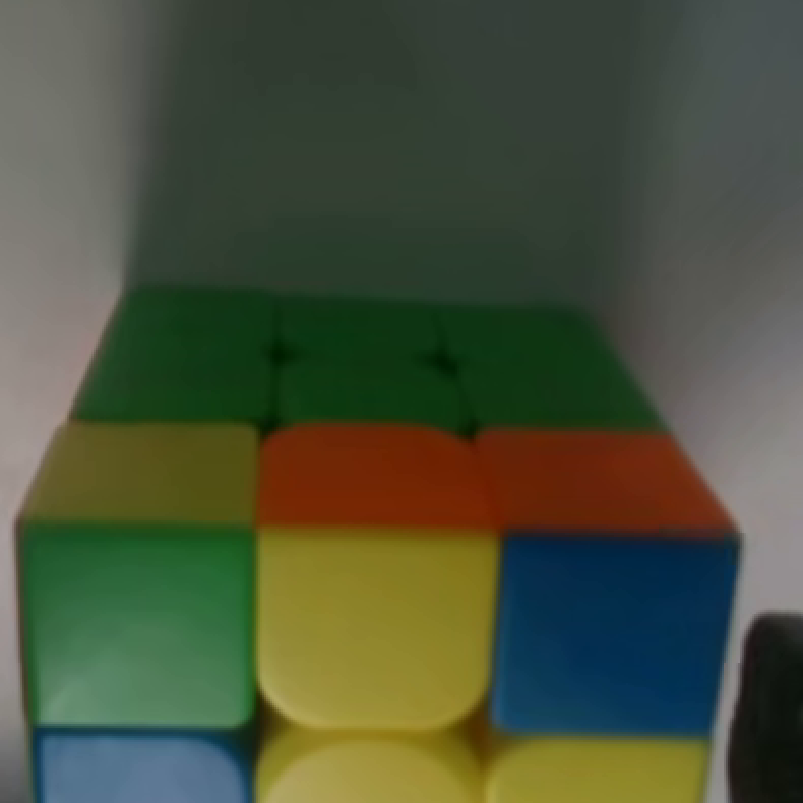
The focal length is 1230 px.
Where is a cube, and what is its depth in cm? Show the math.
Location: (371, 584)
Edge pixels: (257, 626), (493, 632)
Size in the image = sqrt((493 - 257)^2 + (632 - 626)^2) = 236 px
Physical size ≈ 2.0 cm
Distance from the camera = focal length * physical size / size in the image = 1230 * 2.0 / 236 = 10.4 cm
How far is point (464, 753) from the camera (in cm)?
10.7
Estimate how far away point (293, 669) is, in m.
0.105
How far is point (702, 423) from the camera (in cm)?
15.7
